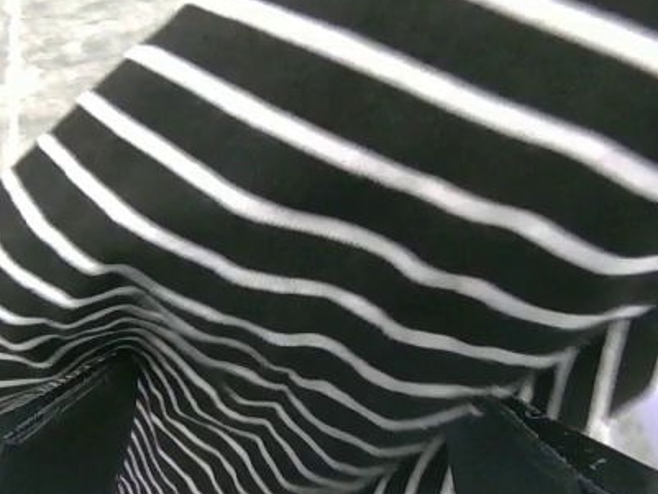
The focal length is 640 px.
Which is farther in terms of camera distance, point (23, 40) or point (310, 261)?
point (23, 40)

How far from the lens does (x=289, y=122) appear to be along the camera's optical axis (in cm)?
9.0

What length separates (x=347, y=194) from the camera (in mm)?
92

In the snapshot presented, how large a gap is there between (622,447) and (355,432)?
43.5cm

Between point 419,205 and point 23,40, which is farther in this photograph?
point 23,40

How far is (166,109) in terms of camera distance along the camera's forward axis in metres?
0.09

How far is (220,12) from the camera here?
9.1 cm

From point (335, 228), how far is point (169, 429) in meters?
0.07

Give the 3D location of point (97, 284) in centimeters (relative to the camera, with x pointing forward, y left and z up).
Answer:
(10.4, 3.8, -0.6)

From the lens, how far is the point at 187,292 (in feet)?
0.34

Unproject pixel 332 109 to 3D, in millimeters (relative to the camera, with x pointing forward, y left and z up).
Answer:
(89, 0, 18)

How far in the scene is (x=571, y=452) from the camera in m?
0.09

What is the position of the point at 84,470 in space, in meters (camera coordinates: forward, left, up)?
(0.114, 0.045, -0.041)

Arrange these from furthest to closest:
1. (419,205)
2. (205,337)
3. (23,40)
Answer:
(23,40), (205,337), (419,205)

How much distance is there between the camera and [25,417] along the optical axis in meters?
0.10

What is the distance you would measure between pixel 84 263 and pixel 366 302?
0.148 feet

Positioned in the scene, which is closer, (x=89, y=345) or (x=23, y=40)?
(x=89, y=345)

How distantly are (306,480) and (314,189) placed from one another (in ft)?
0.23

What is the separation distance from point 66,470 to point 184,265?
43 millimetres

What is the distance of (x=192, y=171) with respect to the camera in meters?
0.09

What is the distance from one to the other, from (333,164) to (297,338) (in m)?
0.03

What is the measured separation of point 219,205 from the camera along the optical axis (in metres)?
0.10

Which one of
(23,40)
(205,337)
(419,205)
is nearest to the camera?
(419,205)
